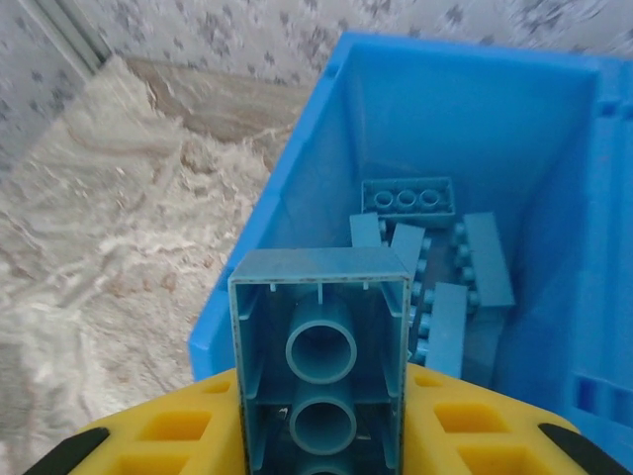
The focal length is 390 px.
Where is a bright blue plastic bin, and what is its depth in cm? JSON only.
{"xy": [528, 129], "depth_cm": 23.2}
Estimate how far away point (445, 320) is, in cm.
22.3
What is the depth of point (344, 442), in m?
0.073
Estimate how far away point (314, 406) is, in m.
0.080
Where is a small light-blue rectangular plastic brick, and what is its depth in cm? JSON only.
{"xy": [447, 331], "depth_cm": 22.0}
